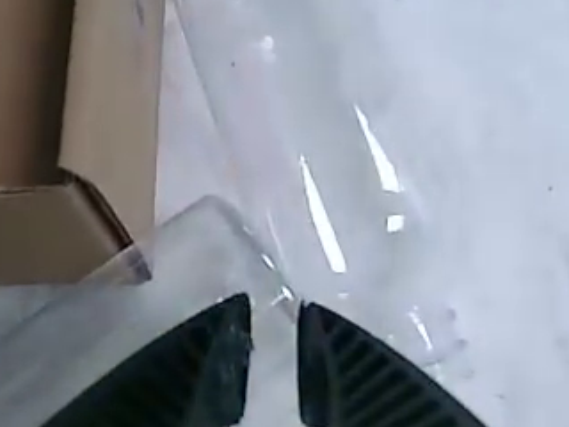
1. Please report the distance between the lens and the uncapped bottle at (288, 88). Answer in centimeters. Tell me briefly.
Depth: 19.8 cm.
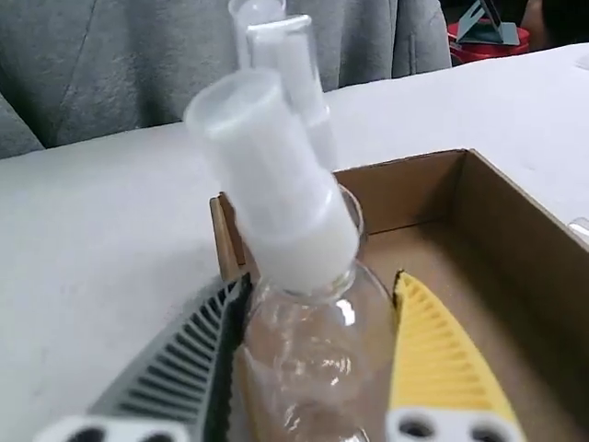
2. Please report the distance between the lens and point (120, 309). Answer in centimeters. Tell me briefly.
Depth: 24.0 cm.
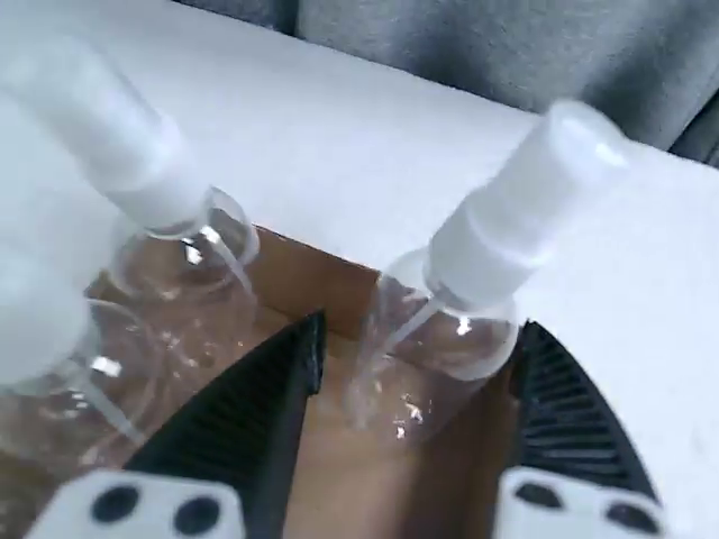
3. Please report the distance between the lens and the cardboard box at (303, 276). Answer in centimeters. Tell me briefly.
Depth: 20.4 cm.
